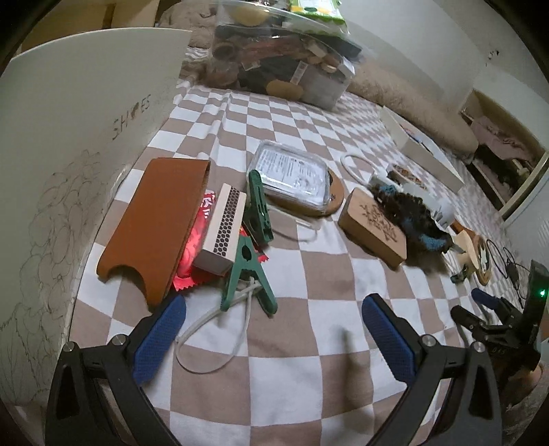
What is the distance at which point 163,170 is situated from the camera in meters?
0.126

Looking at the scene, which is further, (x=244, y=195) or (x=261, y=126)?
(x=261, y=126)

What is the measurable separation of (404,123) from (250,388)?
91.5 cm

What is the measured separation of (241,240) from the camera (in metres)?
0.124

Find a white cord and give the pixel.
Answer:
(208, 372)

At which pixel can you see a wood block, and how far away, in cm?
[374, 226], 17.4 cm

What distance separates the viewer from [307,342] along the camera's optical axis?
11.0 centimetres

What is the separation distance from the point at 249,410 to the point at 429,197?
0.279 metres

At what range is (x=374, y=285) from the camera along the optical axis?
15.4cm

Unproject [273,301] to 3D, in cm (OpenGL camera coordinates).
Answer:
(0.1, -3.7, -11.6)

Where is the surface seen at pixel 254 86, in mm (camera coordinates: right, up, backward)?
(-39, 321, -370)

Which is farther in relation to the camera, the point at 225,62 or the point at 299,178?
the point at 225,62

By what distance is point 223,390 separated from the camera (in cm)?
7.9

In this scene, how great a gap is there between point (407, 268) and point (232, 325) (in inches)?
7.01

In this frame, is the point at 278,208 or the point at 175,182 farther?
the point at 278,208

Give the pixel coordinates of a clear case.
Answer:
(295, 178)

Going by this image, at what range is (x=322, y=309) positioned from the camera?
127 millimetres

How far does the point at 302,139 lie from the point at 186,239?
232mm

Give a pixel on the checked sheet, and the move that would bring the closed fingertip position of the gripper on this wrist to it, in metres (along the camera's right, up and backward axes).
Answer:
[309, 395], offset (0.020, -0.050, 0.042)

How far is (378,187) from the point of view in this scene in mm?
210

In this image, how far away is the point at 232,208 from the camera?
4.87 inches

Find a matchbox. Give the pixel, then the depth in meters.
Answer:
(223, 230), 0.111 meters

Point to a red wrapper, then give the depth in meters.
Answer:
(192, 254), 0.112 meters
